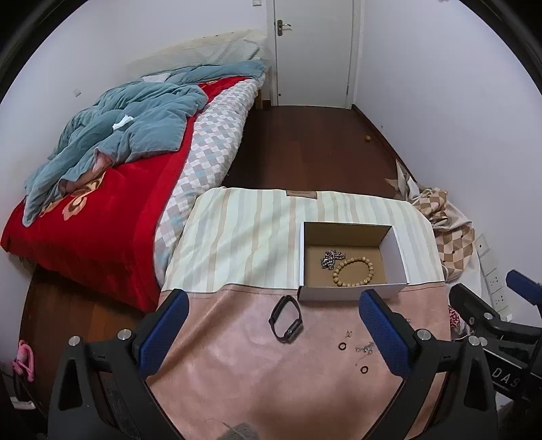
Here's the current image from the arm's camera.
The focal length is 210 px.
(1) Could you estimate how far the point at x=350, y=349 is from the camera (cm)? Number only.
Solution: 28.1
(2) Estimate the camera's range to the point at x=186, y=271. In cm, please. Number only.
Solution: 37.0
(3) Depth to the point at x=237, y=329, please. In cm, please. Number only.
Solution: 30.9
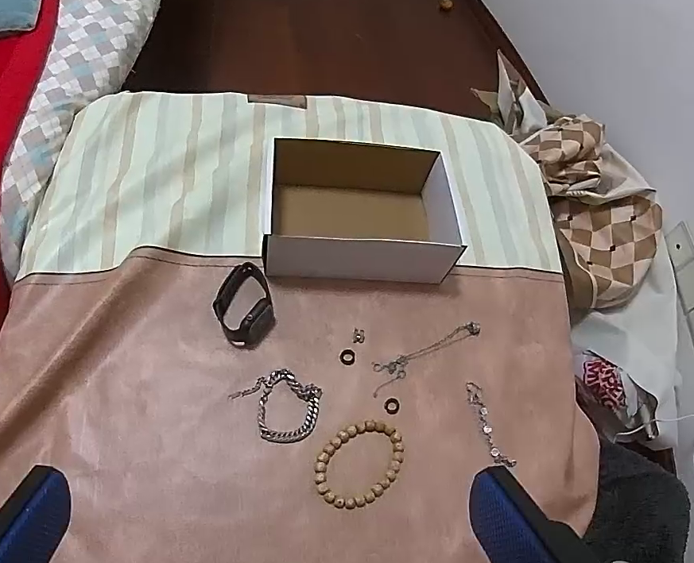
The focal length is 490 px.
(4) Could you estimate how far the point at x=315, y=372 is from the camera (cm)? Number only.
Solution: 42.5
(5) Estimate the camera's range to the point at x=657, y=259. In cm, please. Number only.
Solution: 89.0
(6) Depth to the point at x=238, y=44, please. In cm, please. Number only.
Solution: 136.1
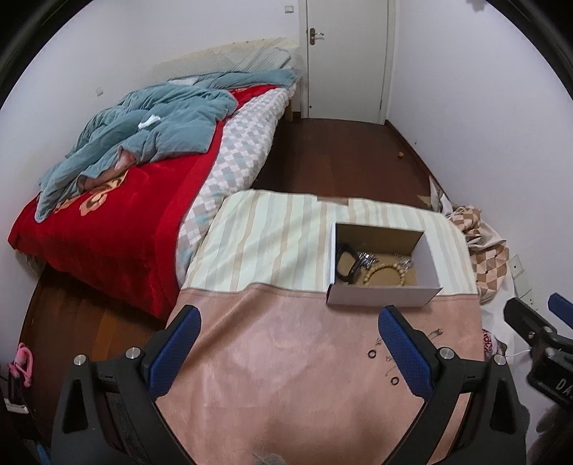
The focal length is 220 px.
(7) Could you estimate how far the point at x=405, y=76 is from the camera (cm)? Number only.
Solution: 133.9
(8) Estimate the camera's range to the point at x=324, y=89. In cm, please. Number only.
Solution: 183.9
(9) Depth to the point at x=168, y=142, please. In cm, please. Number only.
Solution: 57.6
